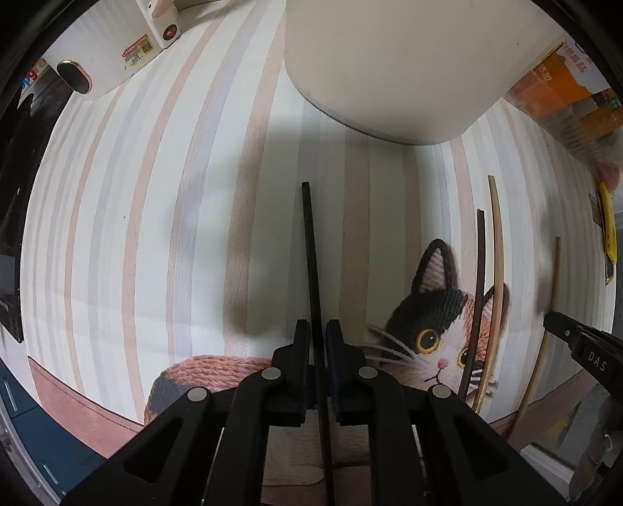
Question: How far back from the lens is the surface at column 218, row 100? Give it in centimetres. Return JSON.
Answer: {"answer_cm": 12.3}

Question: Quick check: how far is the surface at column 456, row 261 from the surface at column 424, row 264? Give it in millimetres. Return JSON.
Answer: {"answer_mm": 25}

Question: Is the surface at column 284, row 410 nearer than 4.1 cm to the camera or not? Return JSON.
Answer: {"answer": false}

